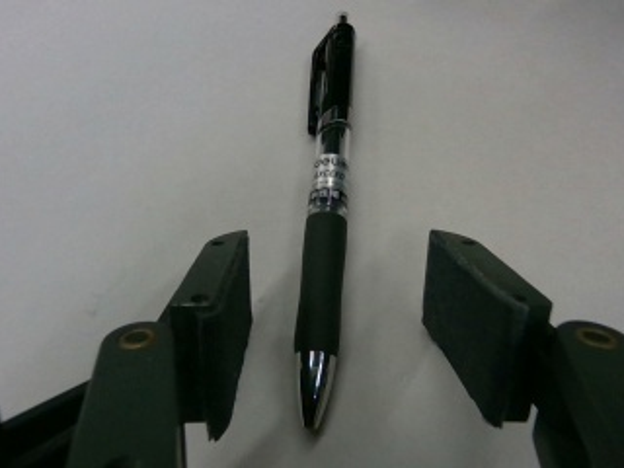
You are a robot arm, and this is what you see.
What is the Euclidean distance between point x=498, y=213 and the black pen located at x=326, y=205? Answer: 5.4 cm.
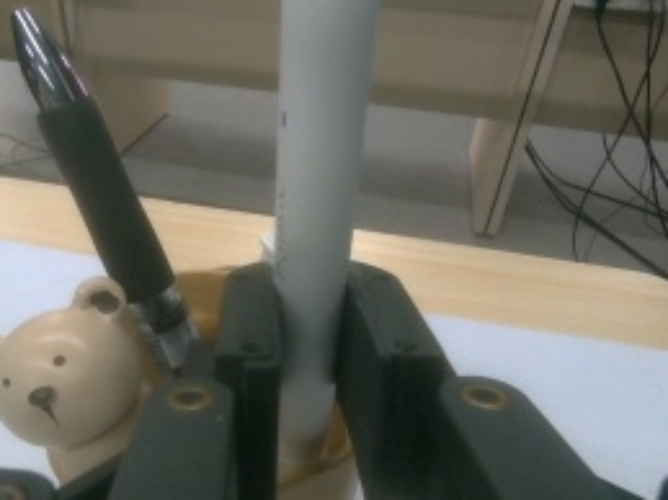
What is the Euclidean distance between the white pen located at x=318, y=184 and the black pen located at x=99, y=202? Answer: 4.1 cm.
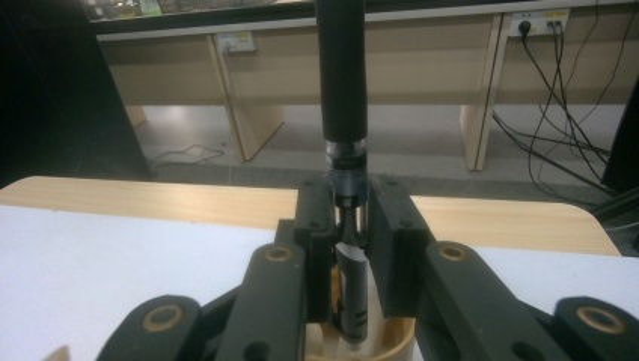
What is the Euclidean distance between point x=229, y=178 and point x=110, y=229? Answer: 136.2 cm.
